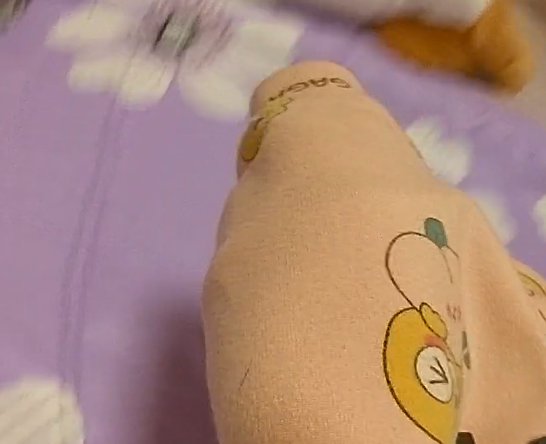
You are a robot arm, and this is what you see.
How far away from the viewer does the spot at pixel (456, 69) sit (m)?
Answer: about 0.577 meters
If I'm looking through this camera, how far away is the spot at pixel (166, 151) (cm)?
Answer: about 37.0 centimeters
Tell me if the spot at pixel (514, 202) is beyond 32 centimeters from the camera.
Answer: yes
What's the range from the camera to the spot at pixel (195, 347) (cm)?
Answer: about 26.5 centimeters
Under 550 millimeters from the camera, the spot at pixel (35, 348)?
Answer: yes
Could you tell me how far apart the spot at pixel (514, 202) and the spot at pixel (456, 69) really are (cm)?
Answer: about 17.8 centimeters
